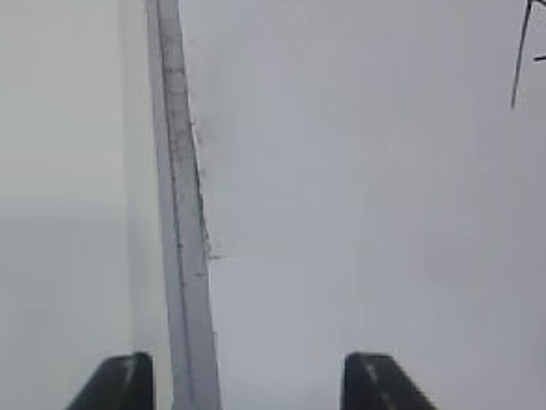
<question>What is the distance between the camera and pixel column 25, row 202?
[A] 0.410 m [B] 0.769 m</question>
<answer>A</answer>
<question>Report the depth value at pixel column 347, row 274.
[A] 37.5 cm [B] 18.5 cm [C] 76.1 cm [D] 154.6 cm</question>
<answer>A</answer>
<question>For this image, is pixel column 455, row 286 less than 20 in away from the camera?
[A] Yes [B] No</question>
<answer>A</answer>
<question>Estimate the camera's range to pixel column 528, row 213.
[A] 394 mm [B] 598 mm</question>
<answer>A</answer>
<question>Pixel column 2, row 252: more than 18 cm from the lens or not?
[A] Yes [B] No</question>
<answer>A</answer>
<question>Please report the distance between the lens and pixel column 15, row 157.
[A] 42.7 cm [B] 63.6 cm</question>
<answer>A</answer>
